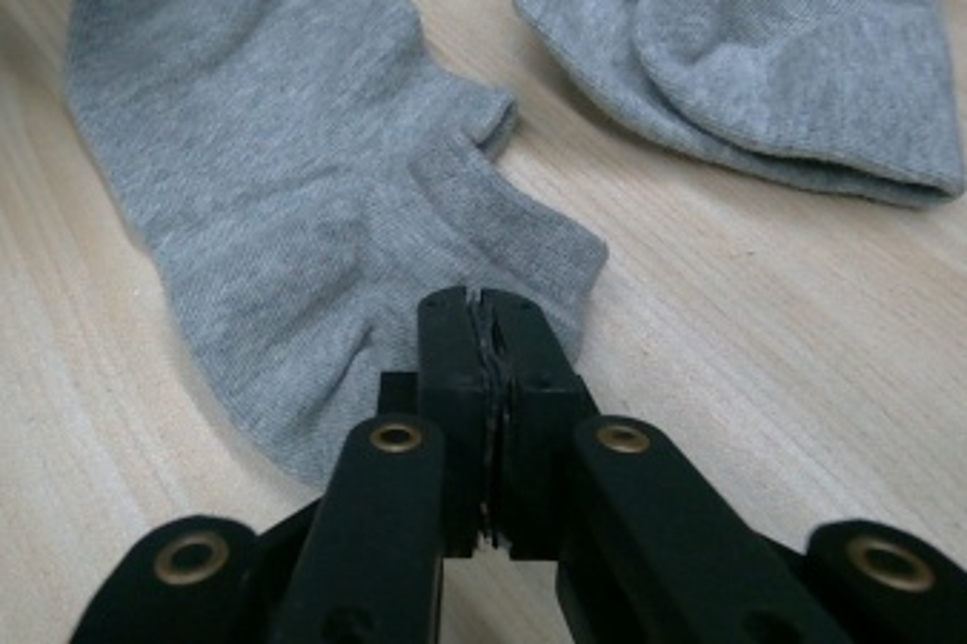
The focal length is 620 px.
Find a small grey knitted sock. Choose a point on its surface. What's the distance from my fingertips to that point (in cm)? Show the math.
Where the fingertips would meet: at (468, 336), depth ≈ 11.2 cm
Small grey knitted sock: at (793, 44), depth ≈ 13.0 cm
Ahead = object depth − fingertip depth = 13.0 − 11.2 = 1.8 cm
Right of the fingertips ≈ 7.0 cm
Down from the fingertips ≈ -6.0 cm
Straight-line distance = √(ahead² + right² + down²) = √(1.8² + 7.0² + (-6.0)²) = 9.4 cm
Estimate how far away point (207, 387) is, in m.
0.11
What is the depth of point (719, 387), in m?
0.11
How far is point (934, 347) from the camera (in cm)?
11.2
